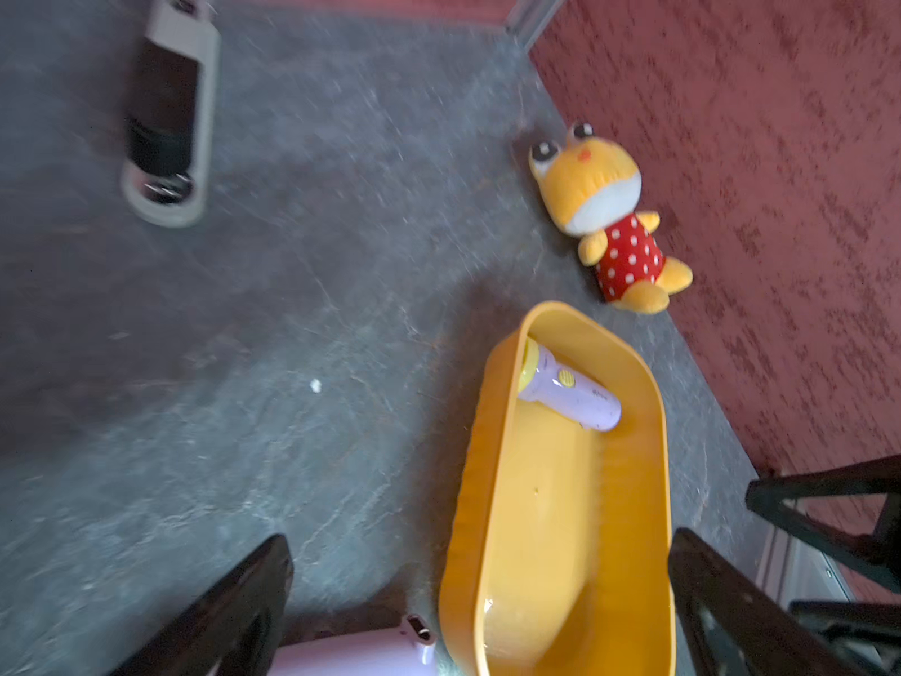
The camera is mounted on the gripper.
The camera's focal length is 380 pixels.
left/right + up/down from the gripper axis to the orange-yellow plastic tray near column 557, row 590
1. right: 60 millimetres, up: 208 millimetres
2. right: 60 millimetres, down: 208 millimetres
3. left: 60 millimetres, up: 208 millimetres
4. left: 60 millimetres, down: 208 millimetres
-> 2
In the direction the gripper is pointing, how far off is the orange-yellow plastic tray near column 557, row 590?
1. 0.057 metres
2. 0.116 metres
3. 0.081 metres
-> 2
